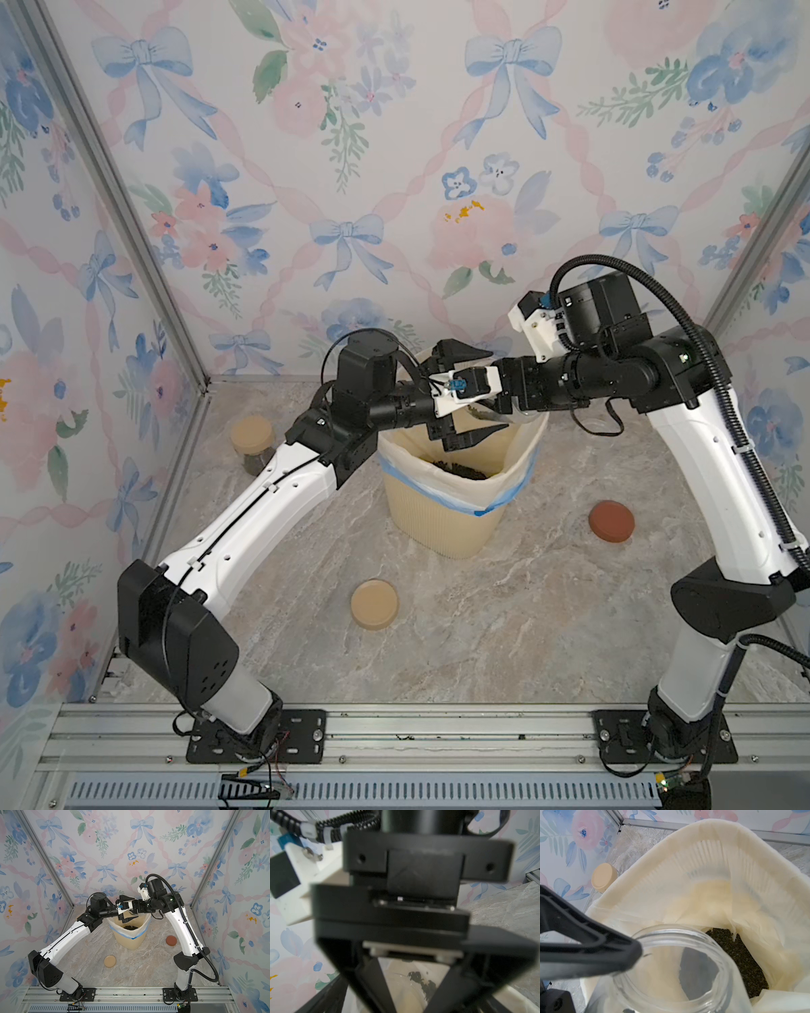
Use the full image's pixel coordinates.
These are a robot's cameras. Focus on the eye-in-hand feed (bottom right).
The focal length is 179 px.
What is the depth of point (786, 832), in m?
0.476
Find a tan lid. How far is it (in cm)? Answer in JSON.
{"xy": [603, 878], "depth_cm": 52.4}
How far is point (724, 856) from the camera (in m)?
0.231
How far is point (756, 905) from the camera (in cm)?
25.9
